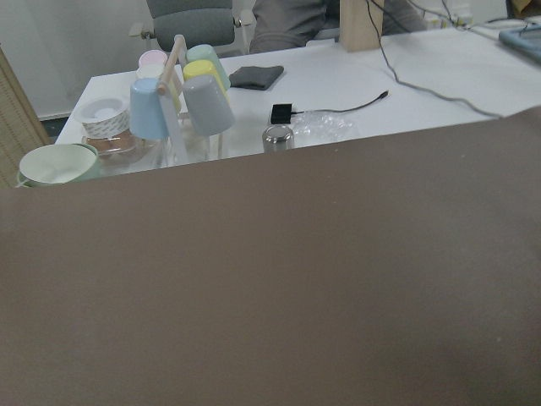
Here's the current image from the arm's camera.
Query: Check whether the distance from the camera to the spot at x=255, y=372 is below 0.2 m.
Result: No
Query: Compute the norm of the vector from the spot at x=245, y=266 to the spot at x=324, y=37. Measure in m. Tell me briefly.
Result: Around 1.220 m.
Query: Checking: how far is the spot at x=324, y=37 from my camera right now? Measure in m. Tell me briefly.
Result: Depth: 1.404 m.
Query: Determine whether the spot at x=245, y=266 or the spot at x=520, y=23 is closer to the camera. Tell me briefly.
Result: Should be the spot at x=245, y=266.
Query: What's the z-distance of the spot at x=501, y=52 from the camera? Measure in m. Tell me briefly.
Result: Maybe 1.012 m.
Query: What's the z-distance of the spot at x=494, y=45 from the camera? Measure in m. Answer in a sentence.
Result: It's about 1.053 m away.
